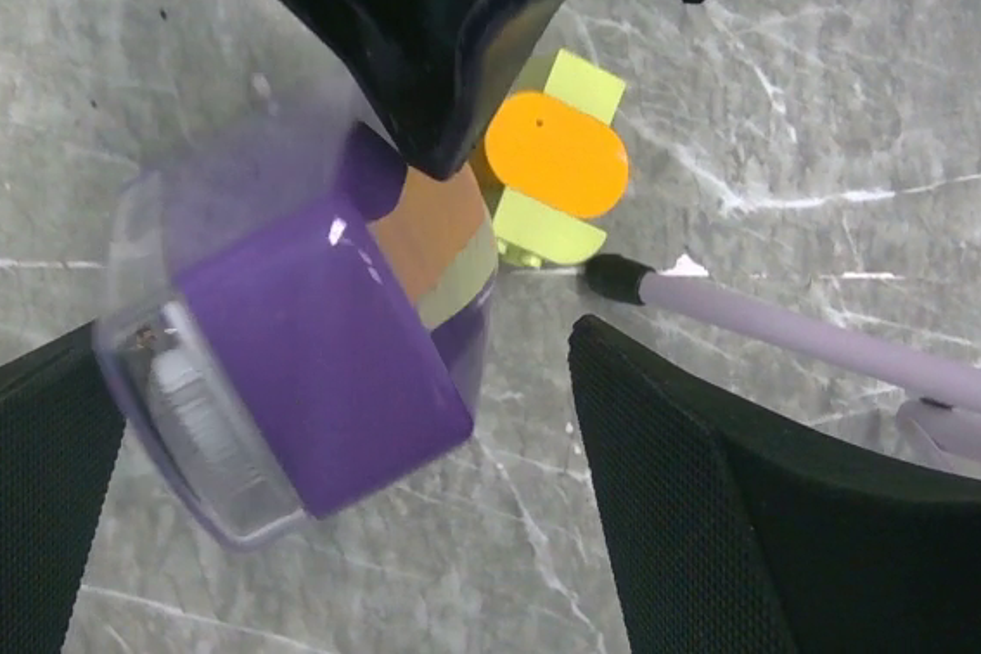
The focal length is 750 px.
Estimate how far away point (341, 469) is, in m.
0.10
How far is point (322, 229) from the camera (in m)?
0.09
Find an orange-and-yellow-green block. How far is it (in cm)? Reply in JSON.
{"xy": [551, 161], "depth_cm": 28.9}
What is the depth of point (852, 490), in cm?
6.4
